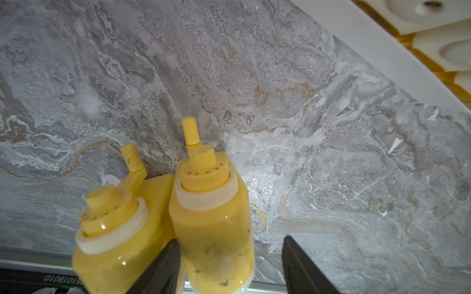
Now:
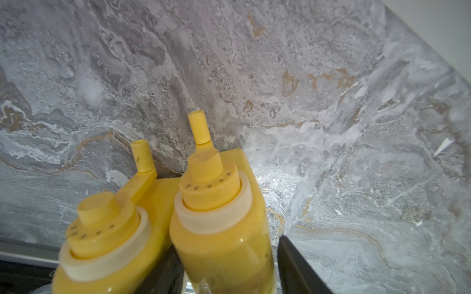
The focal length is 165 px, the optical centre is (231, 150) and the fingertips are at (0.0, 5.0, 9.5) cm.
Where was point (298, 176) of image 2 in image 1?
[275, 174]
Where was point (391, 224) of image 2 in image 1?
[360, 215]
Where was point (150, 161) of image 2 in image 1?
[140, 161]
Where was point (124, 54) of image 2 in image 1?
[119, 74]
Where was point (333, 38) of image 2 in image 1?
[294, 59]
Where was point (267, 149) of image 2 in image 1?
[246, 151]
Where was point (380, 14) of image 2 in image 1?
[329, 40]
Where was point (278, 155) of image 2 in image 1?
[256, 157]
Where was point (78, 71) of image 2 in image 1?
[78, 89]
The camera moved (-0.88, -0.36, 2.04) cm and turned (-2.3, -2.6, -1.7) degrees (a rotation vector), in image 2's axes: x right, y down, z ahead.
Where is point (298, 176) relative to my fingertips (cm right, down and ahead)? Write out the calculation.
Same point in image 1: (275, 174)
Lens distortion: small
Without the rotation = (275, 174) rotated by (2.3, 2.6, 1.7) degrees = (282, 169)
Shift in x = 282 - 298 = -16 px
Pixels from centre = 282 - 231 = 51 px
Depth = (focal length * move right - pixels from centre * move ahead) / shift = (165 * (-0.88) - 51 * 2.04) / (-16) = (-145.2 - 104.04) / (-16) = -249.24 / (-16) = 15.6 cm
Right of the camera ≈ 6.4 cm
Down from the camera ≈ 2.3 cm
Offset = (right, down, depth) - fingertips = (6.4, 2.3, 15.6) - (0.0, 5.0, 9.5) = (6.4, -2.7, 6.1) cm
Is that point where the fingertips would close? no
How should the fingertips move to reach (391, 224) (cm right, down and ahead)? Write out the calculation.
Same point in image 1: (360, 215)
Lens distortion: small
Without the rotation = (360, 215) rotated by (2.3, 2.6, 1.7) degrees = (368, 214)
Shift in x = 368 - 391 = -23 px
Pixels from centre = 368 - 231 = 137 px
Depth = (focal length * move right - pixels from centre * move ahead) / shift = (165 * (-0.88) - 137 * 2.04) / (-23) = (-145.2 - 279.48) / (-23) = -424.68 / (-23) = 18.5 cm
Right of the camera ≈ 18.1 cm
Down from the camera ≈ 7.7 cm
Offset = (right, down, depth) - fingertips = (18.1, 7.7, 18.5) - (0.0, 5.0, 9.5) = (18.1, 2.7, 9.0) cm
Is that point where the fingertips would close? no
